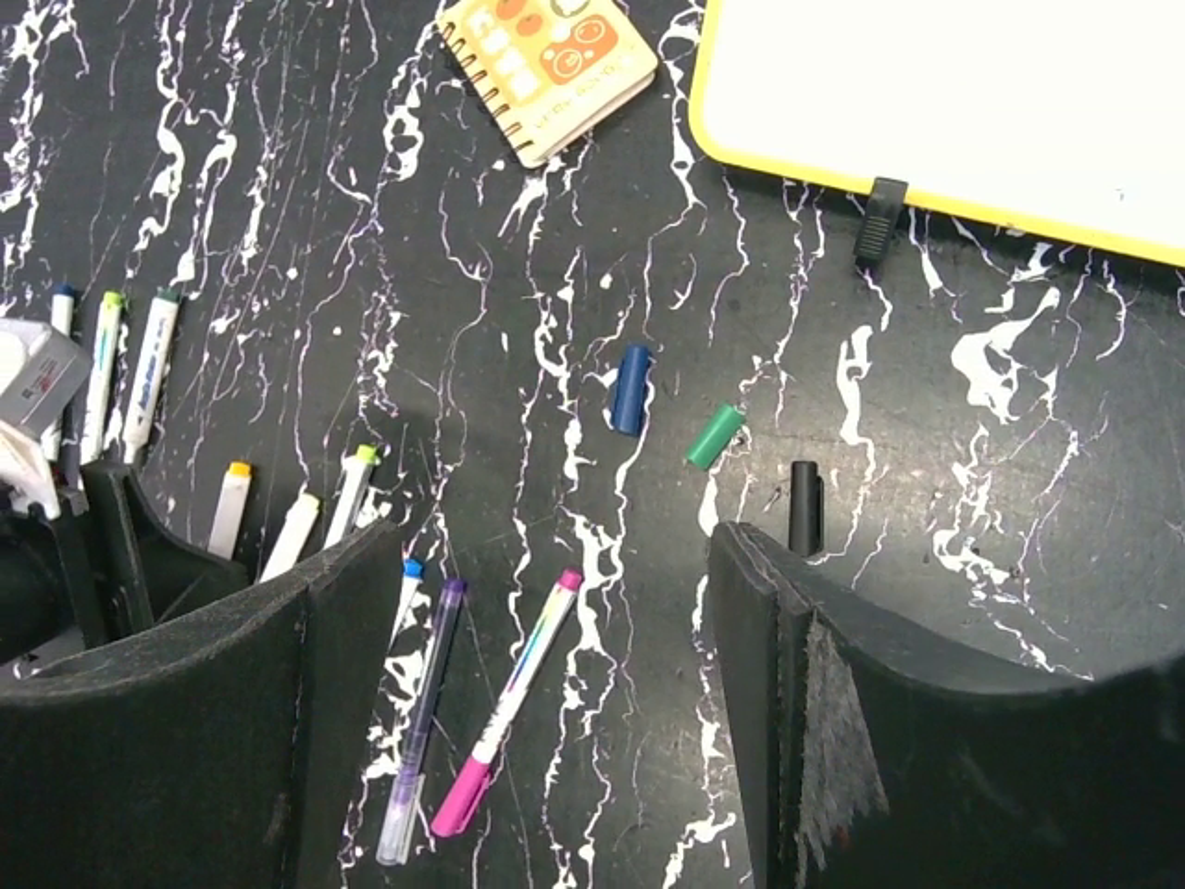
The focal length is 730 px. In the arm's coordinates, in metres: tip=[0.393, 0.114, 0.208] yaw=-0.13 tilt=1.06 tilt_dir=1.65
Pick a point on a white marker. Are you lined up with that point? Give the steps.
White marker: pixel (162, 315)
Spot straight below the gripper: (710, 545)
Error right in the picture ≈ -0.317 m
Error up in the picture ≈ 0.136 m
Picture right, in the arm's axes = (cos(yaw), sin(yaw)) = (cos(-0.13), sin(-0.13)) = (0.992, -0.130)
Picture up, in the arm's axes = (-sin(yaw), cos(yaw)) = (0.130, 0.992)
Move = error right × picture right + error up × picture up = -0.317 × (0.992, -0.130) + 0.136 × (0.130, 0.992) = (-0.297, 0.176) m
Target = tip + move = (0.393, 0.114) + (-0.297, 0.176) = (0.096, 0.290) m
Distance to move = √((-0.297)² + 0.176²) = 0.345 m
Lined up (within 0.02 m)? 0.345 ≥ 0.02, so no
